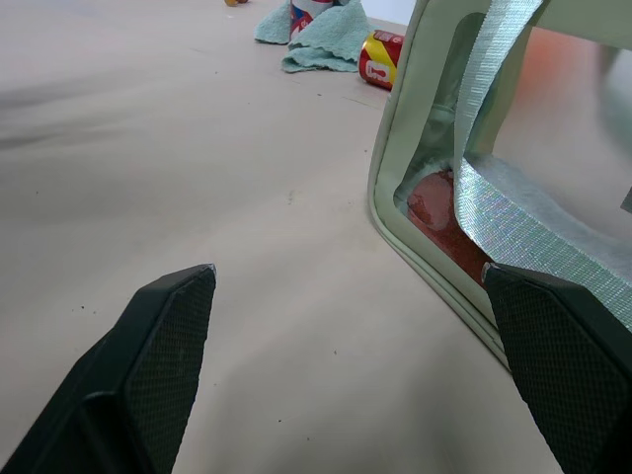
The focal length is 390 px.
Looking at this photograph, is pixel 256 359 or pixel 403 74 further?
pixel 403 74

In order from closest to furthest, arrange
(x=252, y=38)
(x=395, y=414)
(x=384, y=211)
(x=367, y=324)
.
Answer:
(x=395, y=414)
(x=367, y=324)
(x=384, y=211)
(x=252, y=38)

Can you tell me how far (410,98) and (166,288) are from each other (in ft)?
0.573

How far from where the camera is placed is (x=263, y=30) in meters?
0.503

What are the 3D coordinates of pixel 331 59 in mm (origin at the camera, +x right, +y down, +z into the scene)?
(26, -211, 463)

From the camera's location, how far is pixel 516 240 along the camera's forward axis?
0.508 feet

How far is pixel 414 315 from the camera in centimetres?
18.9

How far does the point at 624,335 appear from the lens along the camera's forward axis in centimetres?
6.3

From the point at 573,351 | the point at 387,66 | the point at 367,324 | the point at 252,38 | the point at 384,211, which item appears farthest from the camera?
the point at 252,38

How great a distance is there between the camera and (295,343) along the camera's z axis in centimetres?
16.8

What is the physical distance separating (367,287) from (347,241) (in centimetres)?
3.7

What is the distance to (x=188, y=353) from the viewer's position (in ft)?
0.261

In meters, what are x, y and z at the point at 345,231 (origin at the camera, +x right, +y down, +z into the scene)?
(0.022, -0.003, 0.235)

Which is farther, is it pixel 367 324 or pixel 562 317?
pixel 367 324

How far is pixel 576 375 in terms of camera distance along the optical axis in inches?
2.61

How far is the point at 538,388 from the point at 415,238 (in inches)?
5.43

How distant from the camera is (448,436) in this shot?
133 mm

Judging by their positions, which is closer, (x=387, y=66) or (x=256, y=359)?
(x=256, y=359)

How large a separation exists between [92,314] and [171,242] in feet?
0.181

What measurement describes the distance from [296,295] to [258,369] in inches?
1.82

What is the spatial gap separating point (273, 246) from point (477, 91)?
0.416 feet

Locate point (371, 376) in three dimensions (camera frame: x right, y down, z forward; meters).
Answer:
(0.026, 0.057, 0.158)

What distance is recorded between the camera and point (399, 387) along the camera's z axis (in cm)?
15.4
